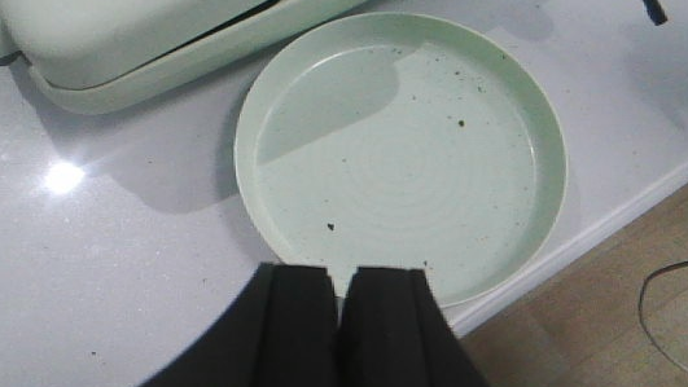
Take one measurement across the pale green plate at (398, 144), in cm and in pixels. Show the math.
Physical span ≈ 18.6 cm
Opposite edges: (236, 142), (565, 172)
Span in the image = sqrt((565 - 236)^2 + (172 - 142)^2) = 330 px
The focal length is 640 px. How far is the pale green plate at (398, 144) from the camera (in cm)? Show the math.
Distance from the camera = focal length * physical span / span in the image = 640 * 18.6 / 330 = 36.1 cm
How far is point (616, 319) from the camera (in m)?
1.097
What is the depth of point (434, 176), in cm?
37.2
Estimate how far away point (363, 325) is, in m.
0.091
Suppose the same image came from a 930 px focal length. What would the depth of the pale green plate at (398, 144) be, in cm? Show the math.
Distance from the camera = focal length * physical span / span in the image = 930 * 18.6 / 330 = 52.4 cm
